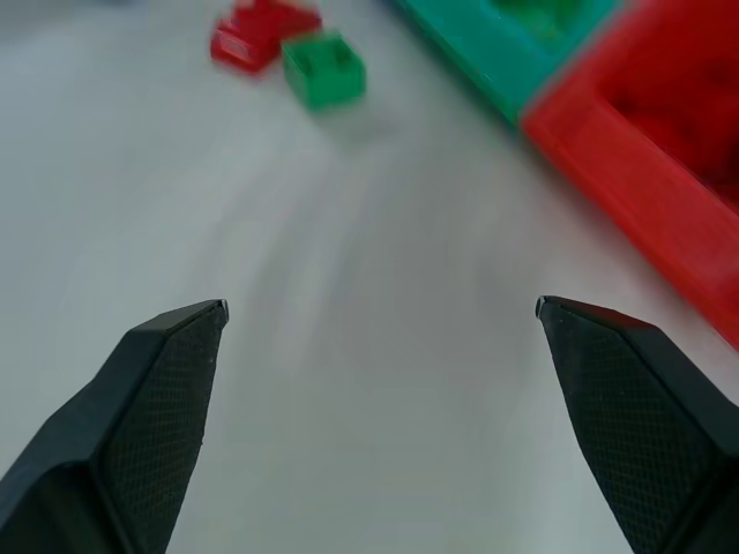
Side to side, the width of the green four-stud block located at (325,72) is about 4 cm.
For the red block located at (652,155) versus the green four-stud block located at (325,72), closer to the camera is the red block.
